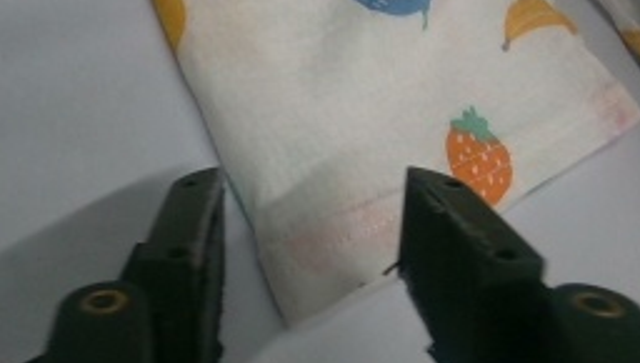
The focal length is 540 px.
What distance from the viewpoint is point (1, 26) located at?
10.2cm

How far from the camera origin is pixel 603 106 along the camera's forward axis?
0.20 m

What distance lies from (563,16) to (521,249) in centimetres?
16.0

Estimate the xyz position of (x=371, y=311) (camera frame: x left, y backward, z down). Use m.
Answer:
(-0.011, -0.126, 0.030)

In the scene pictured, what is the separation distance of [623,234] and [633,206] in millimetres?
15

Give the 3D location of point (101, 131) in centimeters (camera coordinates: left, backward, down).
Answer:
(4.4, -10.6, -1.0)

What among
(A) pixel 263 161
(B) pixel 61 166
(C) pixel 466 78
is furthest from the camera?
(C) pixel 466 78

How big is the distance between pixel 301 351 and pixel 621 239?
0.13m

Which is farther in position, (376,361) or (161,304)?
(376,361)

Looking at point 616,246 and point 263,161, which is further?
point 616,246

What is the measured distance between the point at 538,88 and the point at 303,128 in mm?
99

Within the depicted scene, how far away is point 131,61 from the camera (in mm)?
115

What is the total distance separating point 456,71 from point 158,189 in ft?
0.34

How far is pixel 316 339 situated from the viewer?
0.380ft

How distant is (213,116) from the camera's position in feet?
0.39

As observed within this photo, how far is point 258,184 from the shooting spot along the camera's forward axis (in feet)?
0.39

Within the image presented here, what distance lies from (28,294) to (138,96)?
4.6cm

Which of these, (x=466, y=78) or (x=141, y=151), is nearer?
(x=141, y=151)

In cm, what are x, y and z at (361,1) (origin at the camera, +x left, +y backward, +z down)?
(-1.1, -15.6, -5.1)

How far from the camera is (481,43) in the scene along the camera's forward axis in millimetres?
181

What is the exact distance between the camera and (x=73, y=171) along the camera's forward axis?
0.10 m

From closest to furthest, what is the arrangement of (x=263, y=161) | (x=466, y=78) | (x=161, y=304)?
(x=161, y=304) → (x=263, y=161) → (x=466, y=78)

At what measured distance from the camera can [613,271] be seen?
0.18 meters
